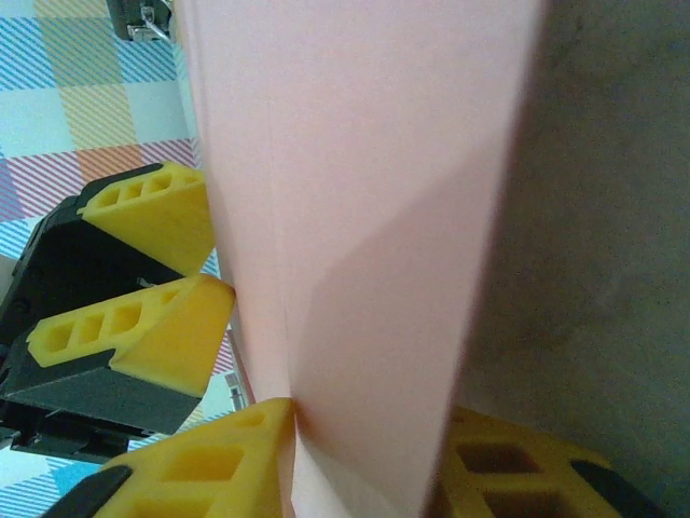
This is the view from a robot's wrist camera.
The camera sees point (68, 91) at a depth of 59.6 cm.
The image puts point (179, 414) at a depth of 15.0 cm.
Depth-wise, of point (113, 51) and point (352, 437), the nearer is point (352, 437).
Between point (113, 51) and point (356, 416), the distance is 70.5 cm.
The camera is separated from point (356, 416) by 7.2 cm.
